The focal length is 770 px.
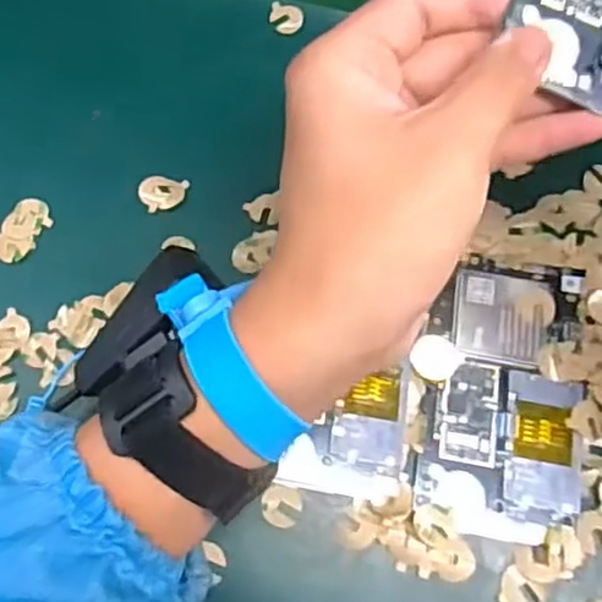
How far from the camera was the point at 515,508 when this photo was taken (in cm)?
35.7

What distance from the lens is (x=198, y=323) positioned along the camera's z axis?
275 millimetres

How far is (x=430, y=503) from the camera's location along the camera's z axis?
35.4 cm

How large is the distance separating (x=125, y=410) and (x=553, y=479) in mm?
197

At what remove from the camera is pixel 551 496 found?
0.36 meters

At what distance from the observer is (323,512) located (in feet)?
1.16

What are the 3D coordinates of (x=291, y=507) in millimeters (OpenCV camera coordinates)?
(-6, 89, 352)

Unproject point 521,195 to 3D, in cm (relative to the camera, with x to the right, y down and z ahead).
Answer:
(10.9, -5.5, 40.5)

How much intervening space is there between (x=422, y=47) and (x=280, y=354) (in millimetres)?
126

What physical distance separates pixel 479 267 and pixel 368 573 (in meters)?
0.15

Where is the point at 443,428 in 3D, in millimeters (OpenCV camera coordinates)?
(61, 55, 365)

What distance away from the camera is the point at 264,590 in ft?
1.13

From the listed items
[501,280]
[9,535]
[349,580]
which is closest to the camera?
[9,535]

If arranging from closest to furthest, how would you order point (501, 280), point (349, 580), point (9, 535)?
point (9, 535) → point (349, 580) → point (501, 280)

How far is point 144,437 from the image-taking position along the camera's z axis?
0.26 meters

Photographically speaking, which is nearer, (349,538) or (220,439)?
(220,439)

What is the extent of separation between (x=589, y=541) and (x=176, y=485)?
7.43 inches

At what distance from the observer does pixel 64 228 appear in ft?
1.26

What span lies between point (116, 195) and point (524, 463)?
0.753 ft

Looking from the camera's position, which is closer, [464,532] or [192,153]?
[464,532]

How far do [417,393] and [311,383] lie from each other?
0.12 metres

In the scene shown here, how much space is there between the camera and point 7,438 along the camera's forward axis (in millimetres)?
277

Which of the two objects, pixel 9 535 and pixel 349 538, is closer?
pixel 9 535
